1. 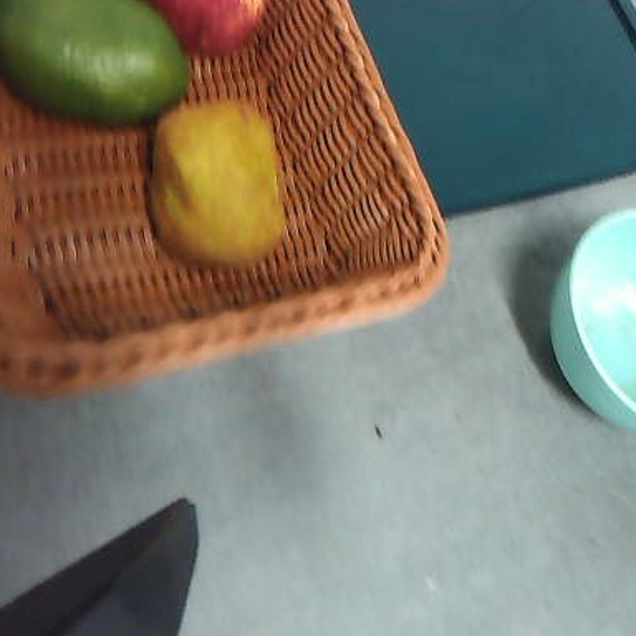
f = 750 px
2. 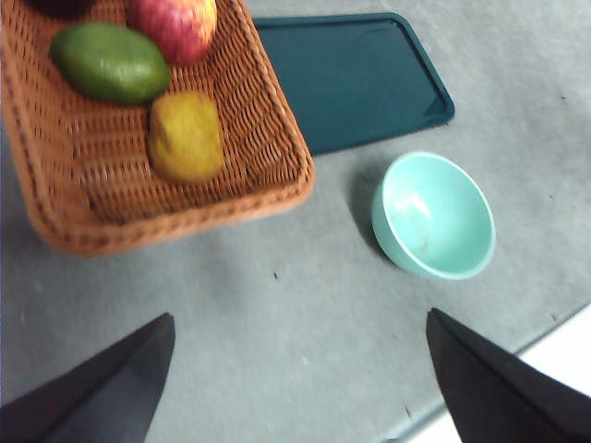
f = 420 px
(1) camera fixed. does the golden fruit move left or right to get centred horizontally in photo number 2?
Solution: right
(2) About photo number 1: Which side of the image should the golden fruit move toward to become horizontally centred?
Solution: right
